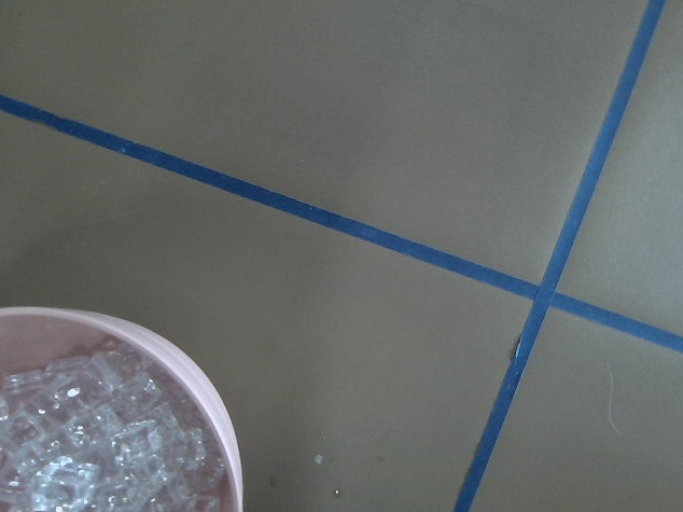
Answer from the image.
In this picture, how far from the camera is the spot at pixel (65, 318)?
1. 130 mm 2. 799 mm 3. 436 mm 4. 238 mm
4

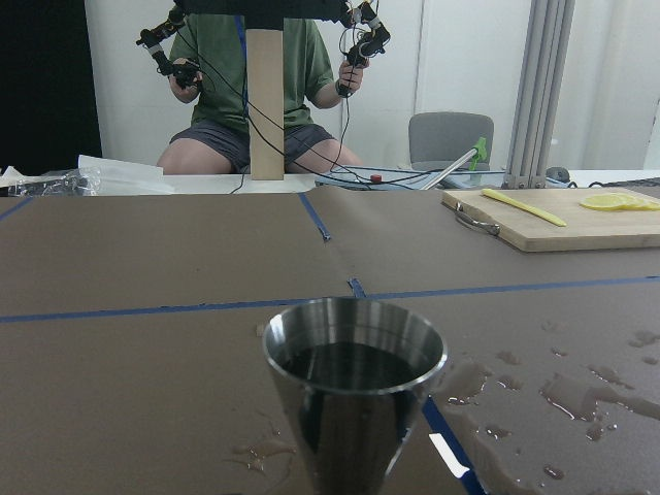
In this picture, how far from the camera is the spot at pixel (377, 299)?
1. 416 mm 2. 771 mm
1

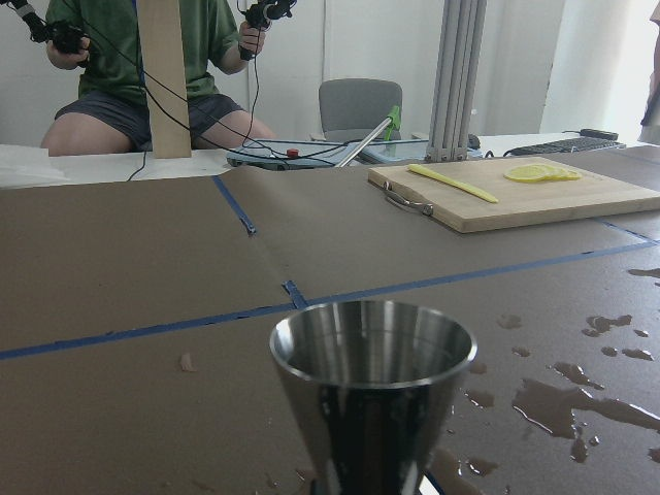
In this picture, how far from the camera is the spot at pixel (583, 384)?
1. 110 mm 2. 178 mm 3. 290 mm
3

